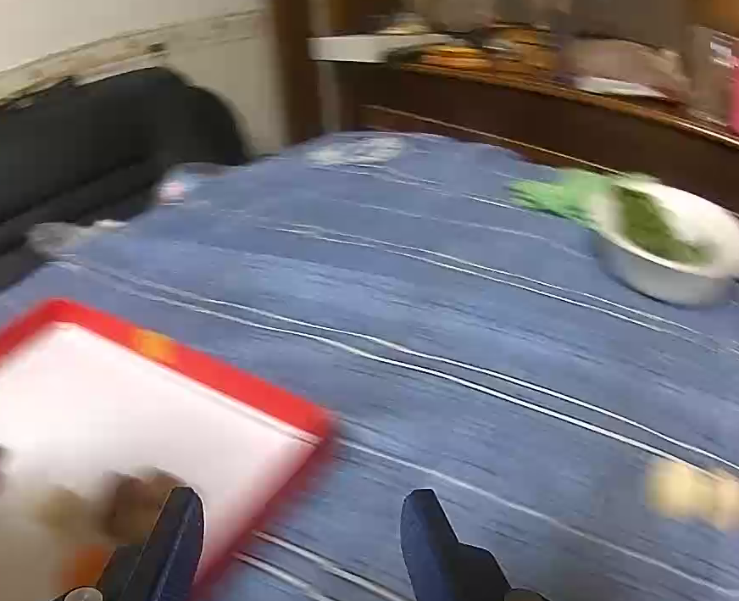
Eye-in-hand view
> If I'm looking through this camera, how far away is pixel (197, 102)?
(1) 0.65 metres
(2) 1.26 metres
(2) 1.26 metres
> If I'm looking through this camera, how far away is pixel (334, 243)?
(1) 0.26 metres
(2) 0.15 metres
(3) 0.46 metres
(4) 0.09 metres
(3) 0.46 metres
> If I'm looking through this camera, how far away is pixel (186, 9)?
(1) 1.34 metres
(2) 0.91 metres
(1) 1.34 metres
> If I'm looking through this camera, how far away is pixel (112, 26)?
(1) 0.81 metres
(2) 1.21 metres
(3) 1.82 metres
(2) 1.21 metres
